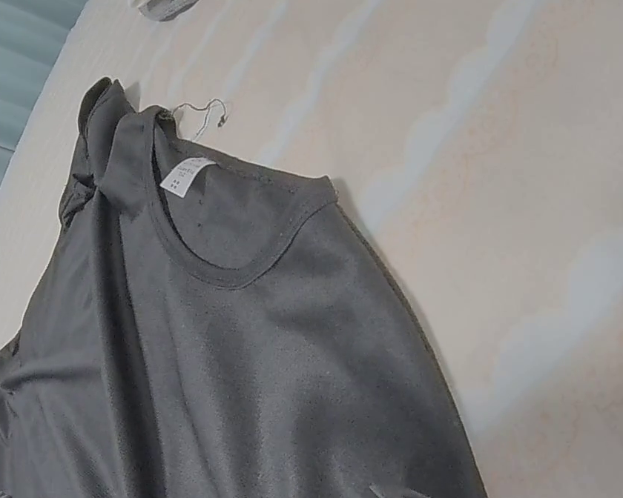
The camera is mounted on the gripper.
| the spot at pixel column 290, row 373 or the spot at pixel column 64, row 145 farther away | the spot at pixel column 64, row 145 |
| estimated depth of the spot at pixel column 358, row 426 | 12.3 cm |
| camera range to the spot at pixel column 10, row 175 | 97.1 cm |
| depth to the spot at pixel column 141, row 77 | 35.9 cm |
| the spot at pixel column 25, row 8 depth from viewpoint | 105.9 cm |
| depth at the spot at pixel column 393, row 65 | 16.9 cm |
| distance the spot at pixel column 10, row 175 to the spot at pixel column 358, row 426 | 131.4 cm |
